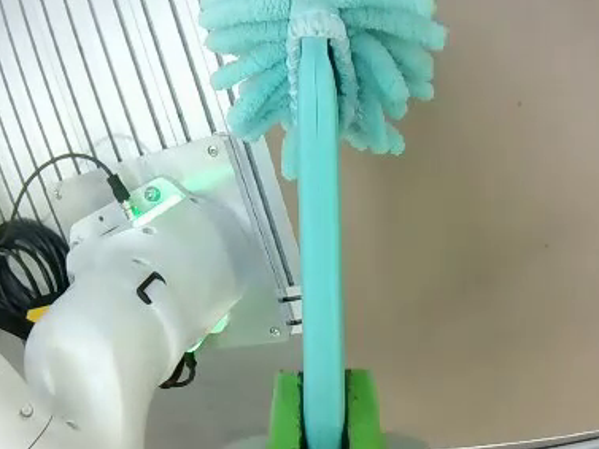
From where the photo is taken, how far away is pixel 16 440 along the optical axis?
0.943ft

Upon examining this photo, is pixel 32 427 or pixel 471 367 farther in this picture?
pixel 471 367

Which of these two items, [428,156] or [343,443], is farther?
[428,156]

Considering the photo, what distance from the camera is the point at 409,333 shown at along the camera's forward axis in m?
0.449

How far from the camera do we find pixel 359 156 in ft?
1.330

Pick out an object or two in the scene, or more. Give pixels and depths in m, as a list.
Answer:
- handle (321,240): 0.127 m

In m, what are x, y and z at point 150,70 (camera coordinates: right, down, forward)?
(-0.155, -0.162, 0.578)

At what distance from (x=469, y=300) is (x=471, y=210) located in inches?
2.85

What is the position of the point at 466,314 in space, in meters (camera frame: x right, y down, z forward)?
(0.127, 0.068, 0.426)

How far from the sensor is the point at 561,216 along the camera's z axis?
0.373 meters

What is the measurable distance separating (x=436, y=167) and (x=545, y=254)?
0.330 ft

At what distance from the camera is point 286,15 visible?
0.140 meters

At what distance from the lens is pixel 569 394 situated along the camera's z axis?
1.385 feet

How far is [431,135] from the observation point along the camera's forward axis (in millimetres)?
383

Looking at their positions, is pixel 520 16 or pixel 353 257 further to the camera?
pixel 353 257

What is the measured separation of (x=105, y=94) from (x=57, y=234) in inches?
8.08

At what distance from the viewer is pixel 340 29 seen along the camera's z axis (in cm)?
13.3

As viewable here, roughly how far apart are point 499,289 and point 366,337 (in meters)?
0.116
